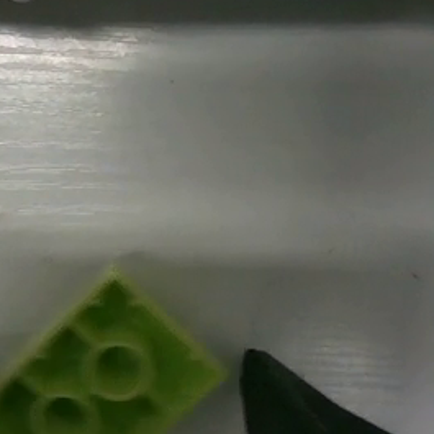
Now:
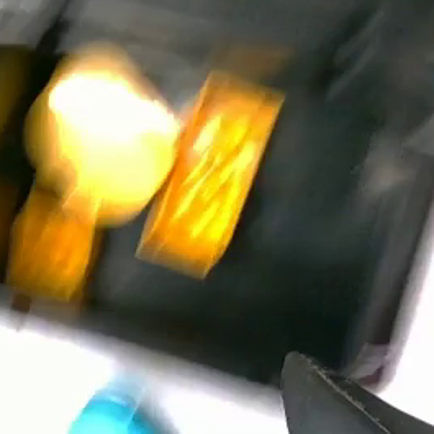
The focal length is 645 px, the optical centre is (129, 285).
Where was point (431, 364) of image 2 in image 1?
out of view
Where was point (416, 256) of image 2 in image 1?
out of view
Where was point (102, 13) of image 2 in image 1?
out of view
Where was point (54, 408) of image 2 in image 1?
out of view
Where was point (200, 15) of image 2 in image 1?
out of view
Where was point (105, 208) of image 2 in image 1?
out of view
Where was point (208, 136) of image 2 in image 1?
out of view
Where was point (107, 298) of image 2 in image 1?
out of view
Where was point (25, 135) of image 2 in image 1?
out of view
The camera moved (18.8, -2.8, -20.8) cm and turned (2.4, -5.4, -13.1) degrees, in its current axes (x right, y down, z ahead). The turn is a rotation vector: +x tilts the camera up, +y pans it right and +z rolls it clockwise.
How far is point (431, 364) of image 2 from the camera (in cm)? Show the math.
Same point in image 1: out of view, so can't triangulate
Estimated depth ≈ 28.6 cm
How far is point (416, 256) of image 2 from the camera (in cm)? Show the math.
Same point in image 1: out of view, so can't triangulate
Estimated depth ≈ 24.3 cm
